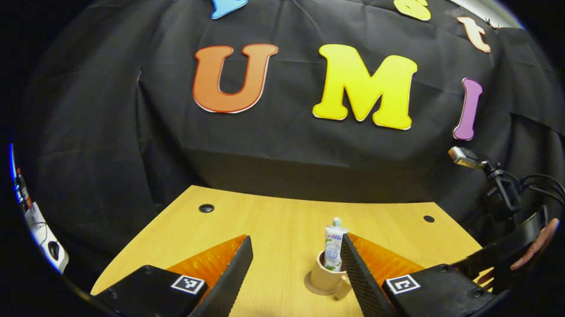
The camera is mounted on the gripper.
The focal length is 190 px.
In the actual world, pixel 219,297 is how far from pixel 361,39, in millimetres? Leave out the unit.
744
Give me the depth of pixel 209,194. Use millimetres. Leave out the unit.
661
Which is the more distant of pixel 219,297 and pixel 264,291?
pixel 264,291
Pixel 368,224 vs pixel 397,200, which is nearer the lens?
pixel 368,224
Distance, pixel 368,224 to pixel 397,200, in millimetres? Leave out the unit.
233
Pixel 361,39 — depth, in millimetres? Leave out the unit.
480
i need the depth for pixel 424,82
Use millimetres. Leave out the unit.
480
